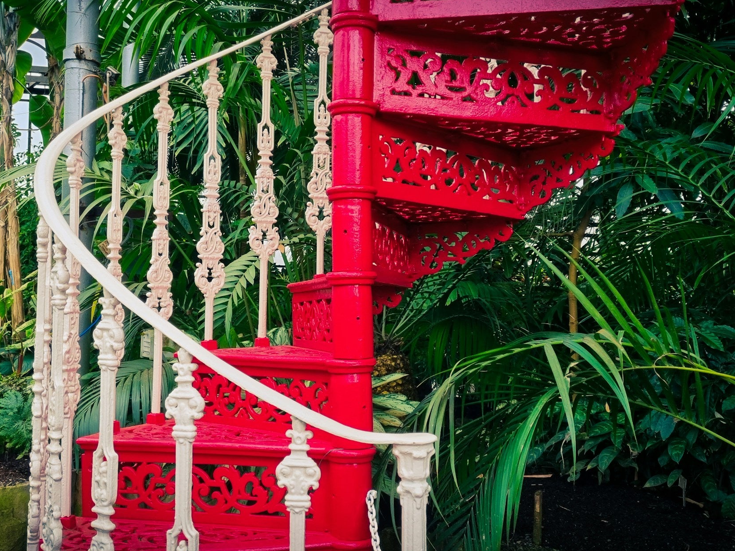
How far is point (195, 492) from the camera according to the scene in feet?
6.11

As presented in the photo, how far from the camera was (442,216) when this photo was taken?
2.23 meters

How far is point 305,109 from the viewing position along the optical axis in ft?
8.80

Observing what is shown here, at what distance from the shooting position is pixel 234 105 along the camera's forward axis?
2993mm

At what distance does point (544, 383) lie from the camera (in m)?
1.84

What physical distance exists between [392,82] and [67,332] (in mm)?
1113

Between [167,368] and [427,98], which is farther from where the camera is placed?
[167,368]

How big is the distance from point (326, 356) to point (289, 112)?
4.92 feet

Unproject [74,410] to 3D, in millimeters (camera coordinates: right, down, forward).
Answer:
(-737, 339, 1709)

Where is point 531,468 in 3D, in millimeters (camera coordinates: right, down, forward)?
(756, 896, 3286)

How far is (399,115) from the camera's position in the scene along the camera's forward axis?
202 centimetres

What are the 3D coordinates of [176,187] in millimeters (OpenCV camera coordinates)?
(-766, -352, 2741)

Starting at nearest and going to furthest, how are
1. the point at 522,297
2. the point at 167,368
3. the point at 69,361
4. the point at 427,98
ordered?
1. the point at 69,361
2. the point at 427,98
3. the point at 167,368
4. the point at 522,297

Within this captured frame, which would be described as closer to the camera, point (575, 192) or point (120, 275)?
point (120, 275)

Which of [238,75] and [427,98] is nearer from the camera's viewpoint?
[427,98]

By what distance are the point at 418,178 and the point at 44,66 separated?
823 centimetres

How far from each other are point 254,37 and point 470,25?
66 cm

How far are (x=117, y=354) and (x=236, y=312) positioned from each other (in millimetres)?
1503

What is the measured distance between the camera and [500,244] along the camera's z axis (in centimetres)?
301

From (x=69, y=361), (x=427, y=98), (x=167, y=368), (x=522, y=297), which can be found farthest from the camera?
(x=522, y=297)

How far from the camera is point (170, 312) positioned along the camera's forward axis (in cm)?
216

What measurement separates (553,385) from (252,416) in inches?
34.1

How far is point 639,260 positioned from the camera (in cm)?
226
